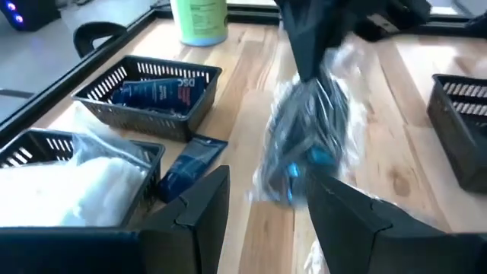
In the photo, the blue packet near [203, 148] is found to the left of the gripper.
From the viewpoint of this photo, the blue packet near [203, 148] is 0.29 meters away.
